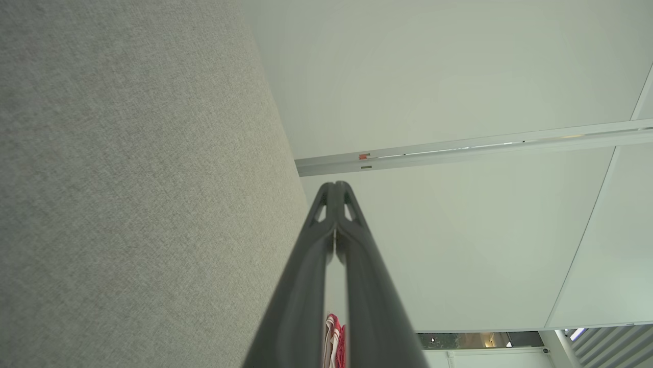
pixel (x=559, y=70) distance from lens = 0.59m
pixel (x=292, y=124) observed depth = 0.76m
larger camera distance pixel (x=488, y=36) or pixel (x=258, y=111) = pixel (x=488, y=36)
